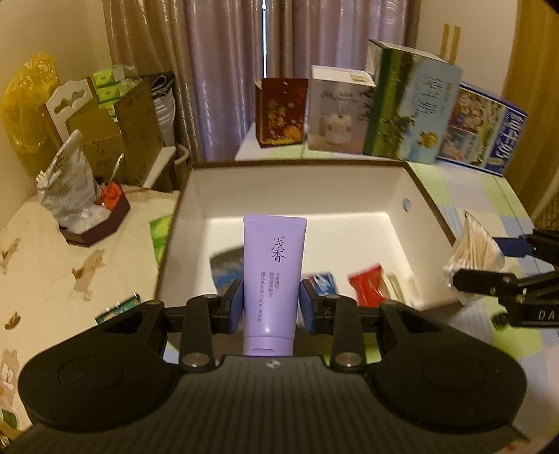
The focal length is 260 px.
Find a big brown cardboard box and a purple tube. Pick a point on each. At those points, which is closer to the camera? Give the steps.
Big brown cardboard box: at (136, 137), depth ≈ 95.2 cm
Purple tube: at (274, 240), depth ≈ 14.4 cm
Compare the depths: 14.4 < 95.2
Answer: purple tube
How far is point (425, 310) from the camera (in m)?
0.205
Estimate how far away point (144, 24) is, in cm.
108.1
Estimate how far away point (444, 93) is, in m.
0.428
